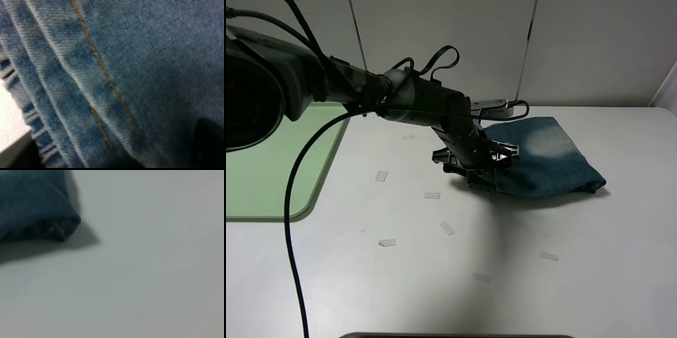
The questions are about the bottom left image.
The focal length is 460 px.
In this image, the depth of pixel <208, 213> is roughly 20 in.
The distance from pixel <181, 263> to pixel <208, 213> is 3 in.
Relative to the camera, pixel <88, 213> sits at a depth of 19 in.
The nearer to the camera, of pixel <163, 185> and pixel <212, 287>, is pixel <212, 287>.
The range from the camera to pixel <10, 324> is 16 in.
